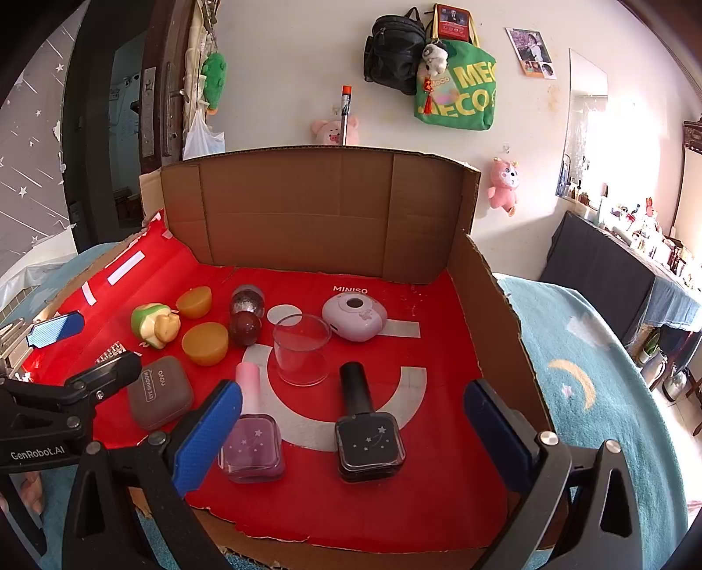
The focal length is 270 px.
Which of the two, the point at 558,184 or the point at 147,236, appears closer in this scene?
the point at 147,236

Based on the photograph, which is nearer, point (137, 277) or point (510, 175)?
point (137, 277)

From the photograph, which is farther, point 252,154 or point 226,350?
point 252,154

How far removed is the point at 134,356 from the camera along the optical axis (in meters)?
0.111

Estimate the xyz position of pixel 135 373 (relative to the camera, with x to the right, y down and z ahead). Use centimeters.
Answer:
(-12.2, 3.9, 11.2)

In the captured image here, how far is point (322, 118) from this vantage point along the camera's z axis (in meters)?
0.925

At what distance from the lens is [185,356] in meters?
0.180

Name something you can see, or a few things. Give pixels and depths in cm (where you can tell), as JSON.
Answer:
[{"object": "pink nail polish bottle", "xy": [252, 431], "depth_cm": 12.2}, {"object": "teal blanket", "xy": [592, 386]}, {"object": "black nail polish bottle", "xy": [366, 431], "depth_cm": 12.8}, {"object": "clear cup", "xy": [302, 348]}, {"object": "box", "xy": [316, 215], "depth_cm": 25.7}, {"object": "white round gadget", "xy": [354, 316], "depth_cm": 20.5}]

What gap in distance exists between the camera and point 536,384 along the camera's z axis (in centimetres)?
9.2

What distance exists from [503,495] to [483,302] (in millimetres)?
126

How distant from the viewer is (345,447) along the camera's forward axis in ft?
0.396

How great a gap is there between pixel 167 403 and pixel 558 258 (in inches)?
58.73

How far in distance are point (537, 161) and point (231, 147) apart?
1.431 metres

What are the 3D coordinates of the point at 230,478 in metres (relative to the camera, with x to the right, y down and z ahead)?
(-0.063, 0.091, 0.109)

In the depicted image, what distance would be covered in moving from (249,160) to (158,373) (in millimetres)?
211

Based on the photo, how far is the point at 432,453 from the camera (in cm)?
13.6

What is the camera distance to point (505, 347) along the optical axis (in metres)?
0.127

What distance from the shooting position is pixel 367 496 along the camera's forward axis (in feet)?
0.375
